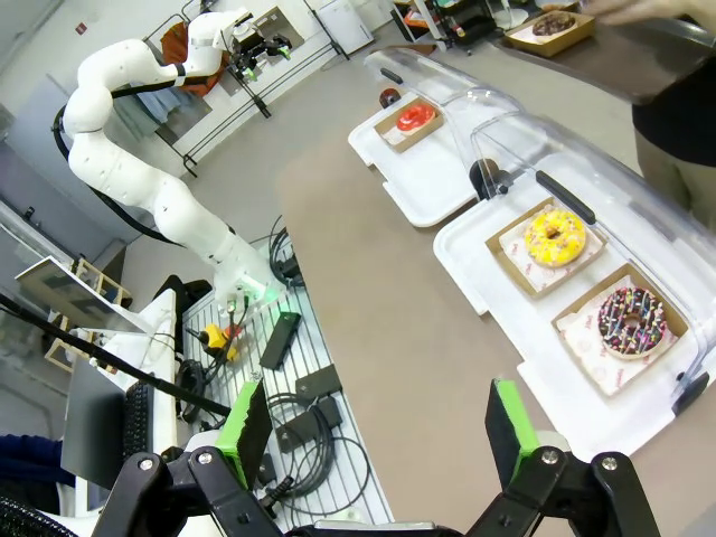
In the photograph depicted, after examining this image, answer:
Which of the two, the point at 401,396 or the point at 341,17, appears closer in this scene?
the point at 401,396

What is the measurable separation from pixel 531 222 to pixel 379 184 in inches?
14.82

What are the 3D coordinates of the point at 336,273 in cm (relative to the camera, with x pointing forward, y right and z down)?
(79.6, -4.5, -0.8)

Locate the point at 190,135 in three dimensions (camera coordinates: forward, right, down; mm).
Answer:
(3756, -1718, -1443)

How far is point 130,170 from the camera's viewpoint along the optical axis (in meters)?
0.815

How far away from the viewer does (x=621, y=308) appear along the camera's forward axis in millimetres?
435

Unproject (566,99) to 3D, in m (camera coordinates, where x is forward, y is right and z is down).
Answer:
(1.905, 1.145, -0.985)

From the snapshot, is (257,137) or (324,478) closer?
(324,478)

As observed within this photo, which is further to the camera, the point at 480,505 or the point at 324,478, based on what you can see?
the point at 324,478

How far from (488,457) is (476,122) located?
0.467 m

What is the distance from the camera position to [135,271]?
373.5 centimetres

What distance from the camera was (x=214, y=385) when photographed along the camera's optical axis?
1.017 meters

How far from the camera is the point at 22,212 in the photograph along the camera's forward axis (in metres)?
3.405

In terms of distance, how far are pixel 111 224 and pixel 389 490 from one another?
15.774ft

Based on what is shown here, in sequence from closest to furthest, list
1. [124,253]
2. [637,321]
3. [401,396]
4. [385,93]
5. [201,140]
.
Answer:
[637,321] → [401,396] → [385,93] → [201,140] → [124,253]

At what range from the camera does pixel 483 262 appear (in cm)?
62.3

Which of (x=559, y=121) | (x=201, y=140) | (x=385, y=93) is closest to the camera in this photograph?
(x=385, y=93)

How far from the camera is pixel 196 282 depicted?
5.956 feet

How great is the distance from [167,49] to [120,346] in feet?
10.012

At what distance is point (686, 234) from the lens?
1.067 ft

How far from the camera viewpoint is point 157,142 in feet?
11.912

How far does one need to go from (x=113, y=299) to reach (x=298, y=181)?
321.3 cm

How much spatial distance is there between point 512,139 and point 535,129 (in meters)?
0.042
